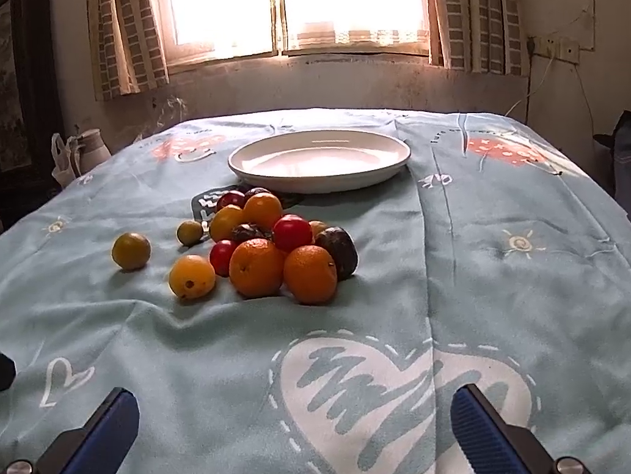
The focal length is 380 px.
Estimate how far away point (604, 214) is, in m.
0.354
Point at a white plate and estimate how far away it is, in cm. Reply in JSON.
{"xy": [323, 160], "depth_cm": 53.8}
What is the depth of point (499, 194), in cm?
39.3
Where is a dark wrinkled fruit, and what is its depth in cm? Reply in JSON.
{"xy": [336, 240], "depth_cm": 29.1}
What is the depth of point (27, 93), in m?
1.203
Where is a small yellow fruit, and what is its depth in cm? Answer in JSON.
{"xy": [129, 251], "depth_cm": 34.4}
